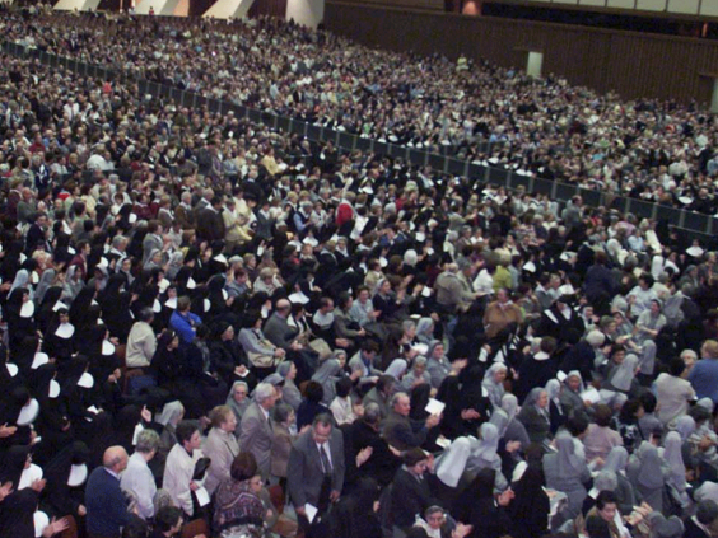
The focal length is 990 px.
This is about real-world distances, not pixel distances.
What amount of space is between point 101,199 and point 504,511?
927cm

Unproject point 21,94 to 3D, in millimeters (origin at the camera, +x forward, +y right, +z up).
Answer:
(21531, -7549, 3889)

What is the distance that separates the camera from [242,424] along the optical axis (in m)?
7.69

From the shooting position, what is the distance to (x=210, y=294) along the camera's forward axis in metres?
10.8

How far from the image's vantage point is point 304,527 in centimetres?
718

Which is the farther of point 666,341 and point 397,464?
point 666,341

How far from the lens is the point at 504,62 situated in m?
46.0

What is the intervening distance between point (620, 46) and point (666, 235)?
84.1 ft

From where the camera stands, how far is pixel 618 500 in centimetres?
735

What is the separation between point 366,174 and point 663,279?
23.0 ft

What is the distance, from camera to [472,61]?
46.3 metres

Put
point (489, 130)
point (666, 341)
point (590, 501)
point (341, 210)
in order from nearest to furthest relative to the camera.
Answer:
point (590, 501) → point (666, 341) → point (341, 210) → point (489, 130)

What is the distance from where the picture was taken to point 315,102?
103 ft

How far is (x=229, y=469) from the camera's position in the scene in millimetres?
7075

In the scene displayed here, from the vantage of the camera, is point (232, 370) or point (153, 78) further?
point (153, 78)

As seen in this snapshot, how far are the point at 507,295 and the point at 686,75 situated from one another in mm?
31584

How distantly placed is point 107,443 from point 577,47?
3952cm

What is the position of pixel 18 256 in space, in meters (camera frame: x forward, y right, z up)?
(10.85, -3.80, 0.14)

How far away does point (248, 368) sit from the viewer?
30.7ft

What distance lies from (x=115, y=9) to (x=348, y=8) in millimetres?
13047

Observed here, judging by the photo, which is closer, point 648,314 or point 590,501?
point 590,501

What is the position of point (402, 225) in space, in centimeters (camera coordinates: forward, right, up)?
(1573, 68, 69)

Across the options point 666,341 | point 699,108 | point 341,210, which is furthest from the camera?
point 699,108
